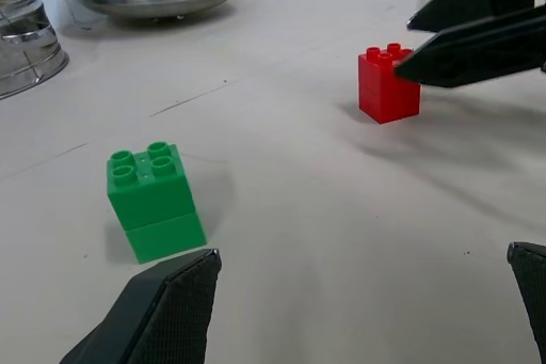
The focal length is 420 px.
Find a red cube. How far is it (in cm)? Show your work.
Pixel: (388, 98)
Opposite edges: (380, 51), (394, 120)
Apparent size = √((394 − 380)² + (120 − 51)²) = 70 px
Physical size ≈ 4.3 cm
Distance from the camera = focal length × physical size / apparent size = 420 × 4.3 / 70 = 25.8 cm
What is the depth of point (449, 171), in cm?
22.7
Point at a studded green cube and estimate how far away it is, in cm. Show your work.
Pixel: (149, 192)
Opposite edges: (115, 212), (188, 189)
Apparent size = √((188 − 115)² + (212 − 189)²) = 77 px
Physical size ≈ 3.0 cm
Distance from the camera = focal length × physical size / apparent size = 420 × 3.0 / 77 = 16.4 cm
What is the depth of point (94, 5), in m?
0.434
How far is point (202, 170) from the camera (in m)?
0.242
